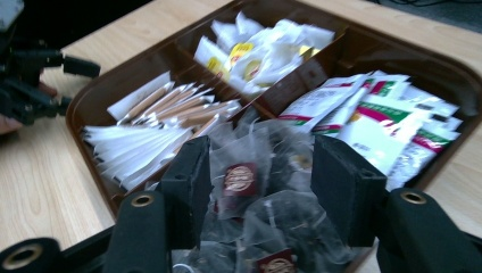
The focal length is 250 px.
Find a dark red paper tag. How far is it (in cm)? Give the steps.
Pixel: (240, 179)
Edges: (224, 179), (255, 179)
Apparent size = 255 - 224 = 31 px
Actual size ≈ 1.9 cm
Distance from the camera = focal length · actual size / apparent size = 250 · 1.9 / 31 = 15.3 cm
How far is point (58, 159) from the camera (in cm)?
26.4
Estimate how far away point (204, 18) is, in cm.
27.1
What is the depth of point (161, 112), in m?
0.231
